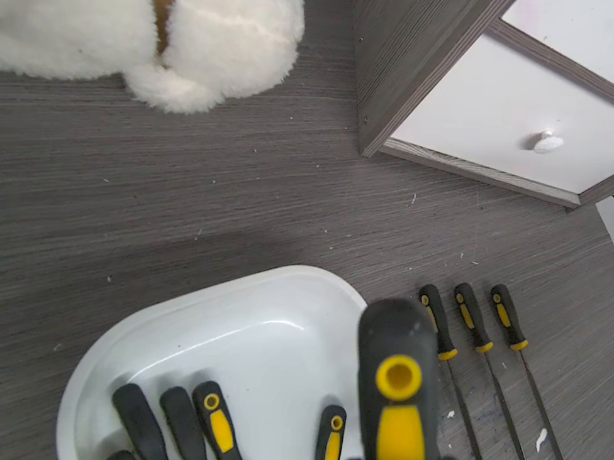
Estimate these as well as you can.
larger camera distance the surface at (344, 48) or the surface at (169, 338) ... the surface at (344, 48)
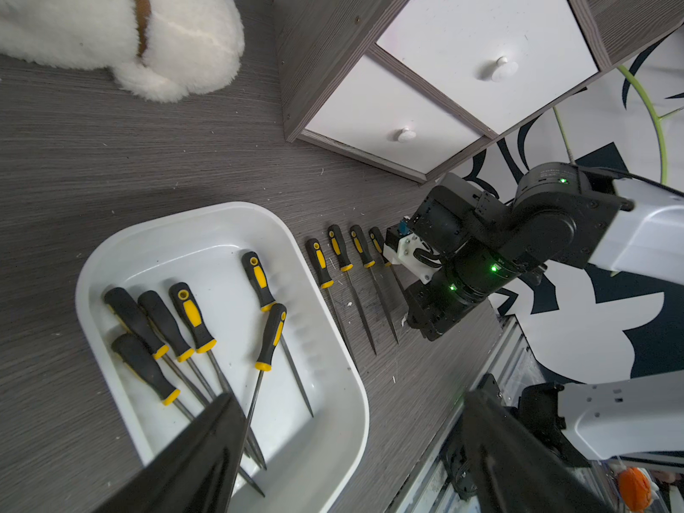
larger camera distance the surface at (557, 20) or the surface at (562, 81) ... the surface at (562, 81)
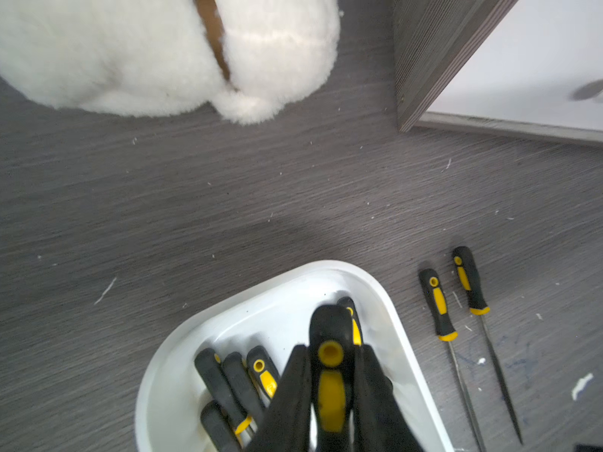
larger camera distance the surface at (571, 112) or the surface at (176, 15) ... the surface at (571, 112)
